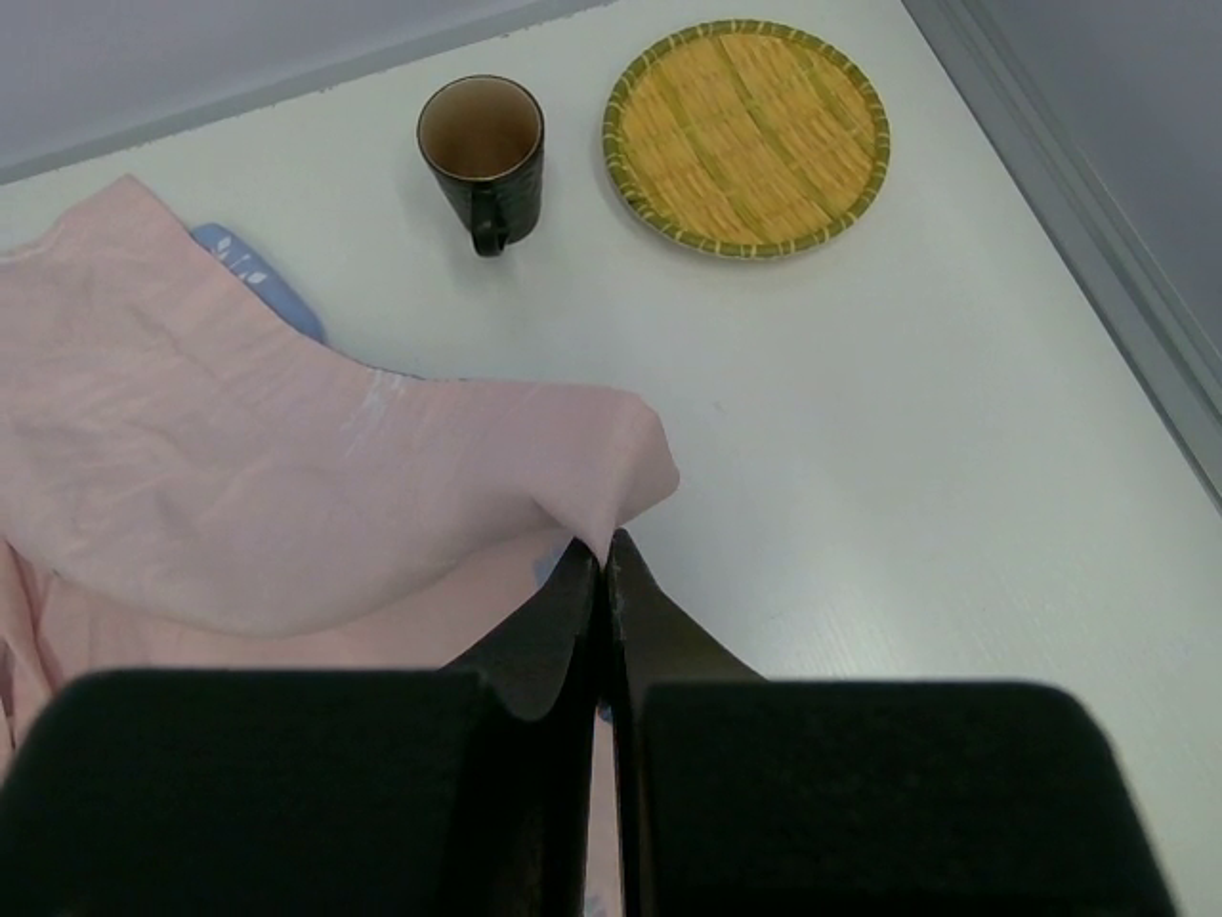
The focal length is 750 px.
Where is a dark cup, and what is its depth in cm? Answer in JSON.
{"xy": [482, 123], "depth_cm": 42.4}
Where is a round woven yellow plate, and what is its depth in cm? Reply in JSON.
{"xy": [745, 132], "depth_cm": 47.6}
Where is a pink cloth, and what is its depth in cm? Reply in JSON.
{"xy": [231, 495], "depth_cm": 40.5}
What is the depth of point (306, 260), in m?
0.464
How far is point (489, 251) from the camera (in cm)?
40.4
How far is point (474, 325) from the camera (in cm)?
44.8
